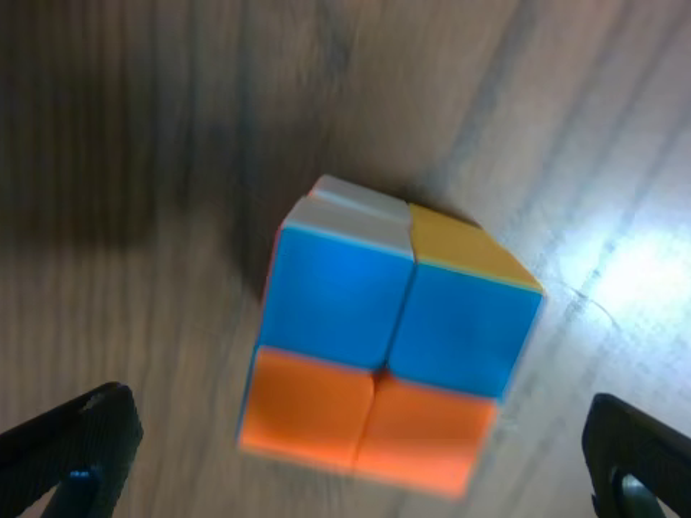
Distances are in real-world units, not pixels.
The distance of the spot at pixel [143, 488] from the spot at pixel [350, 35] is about 16.3 cm.
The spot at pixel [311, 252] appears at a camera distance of 8.2 cm.
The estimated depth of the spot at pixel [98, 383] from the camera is 15.2 cm.
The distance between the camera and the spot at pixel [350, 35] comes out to 11.6 cm.
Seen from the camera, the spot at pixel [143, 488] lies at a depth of 16.5 cm.
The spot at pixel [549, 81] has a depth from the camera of 11.7 cm.
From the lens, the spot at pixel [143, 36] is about 11.9 cm away.
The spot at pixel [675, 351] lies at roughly 13.8 cm from the camera.
